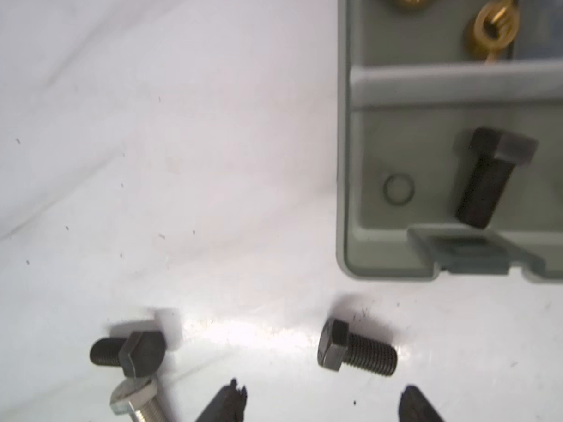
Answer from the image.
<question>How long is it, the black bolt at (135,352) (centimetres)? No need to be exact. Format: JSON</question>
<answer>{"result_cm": 4}</answer>
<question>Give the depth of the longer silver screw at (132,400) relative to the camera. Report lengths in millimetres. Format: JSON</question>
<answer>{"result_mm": 178}</answer>
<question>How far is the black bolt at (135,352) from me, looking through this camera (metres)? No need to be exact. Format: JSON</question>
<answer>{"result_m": 0.17}</answer>
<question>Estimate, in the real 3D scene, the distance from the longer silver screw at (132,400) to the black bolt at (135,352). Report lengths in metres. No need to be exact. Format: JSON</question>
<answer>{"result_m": 0.03}</answer>
